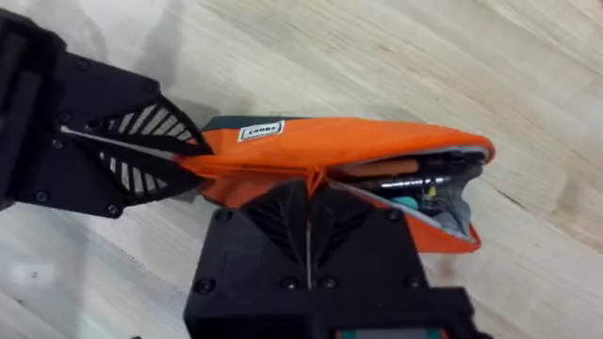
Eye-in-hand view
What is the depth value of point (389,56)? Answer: Approx. 31.3 cm.
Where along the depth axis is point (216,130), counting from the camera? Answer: Approx. 28.0 cm.
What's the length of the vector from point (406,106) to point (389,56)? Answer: Approx. 4.8 cm.
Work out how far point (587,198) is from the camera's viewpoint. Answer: Approx. 30.0 cm.
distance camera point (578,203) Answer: Approx. 30.0 cm.
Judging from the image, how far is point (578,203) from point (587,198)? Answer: Approx. 0.9 cm.
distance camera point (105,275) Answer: Approx. 31.0 cm.
